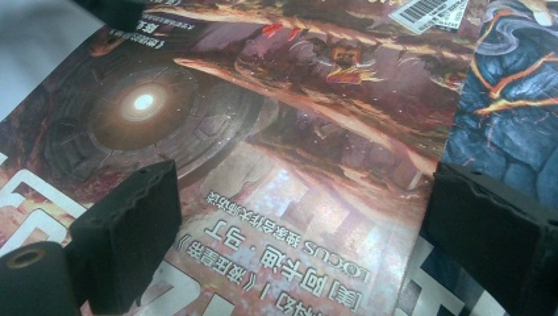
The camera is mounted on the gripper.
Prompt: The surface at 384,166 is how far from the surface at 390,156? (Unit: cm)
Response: Roughly 0.5 centimeters.

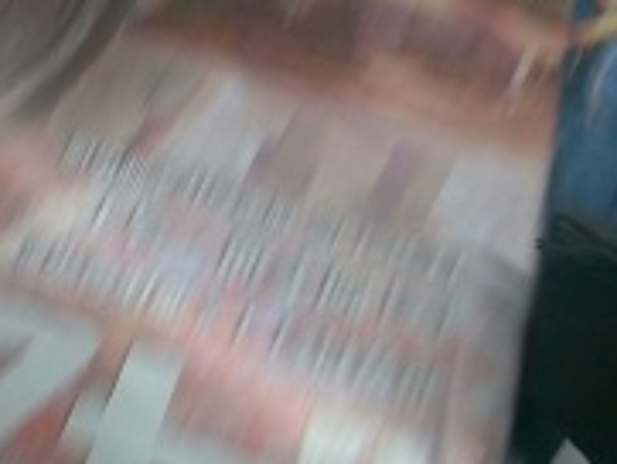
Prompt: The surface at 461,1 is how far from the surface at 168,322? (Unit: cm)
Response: Roughly 7.5 centimeters.

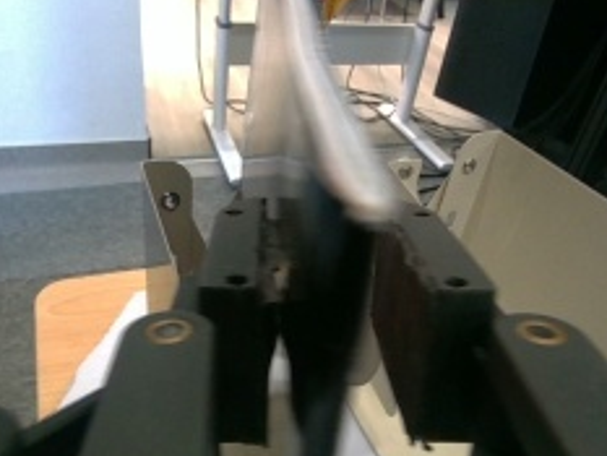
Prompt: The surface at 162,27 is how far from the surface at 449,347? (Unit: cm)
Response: Roughly 305.7 centimeters.

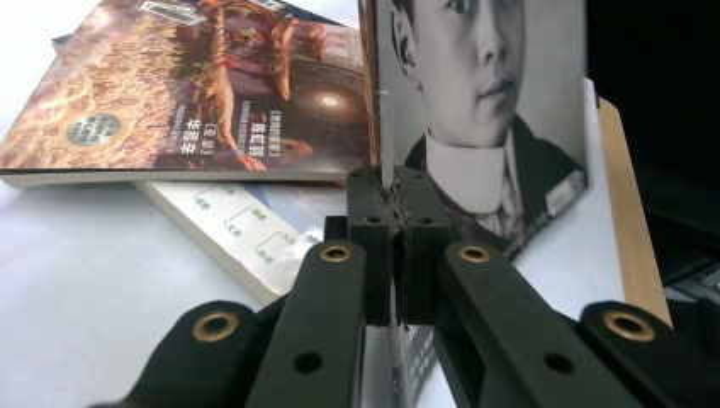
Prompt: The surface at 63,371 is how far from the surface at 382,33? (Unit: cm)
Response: Roughly 16.1 centimeters.

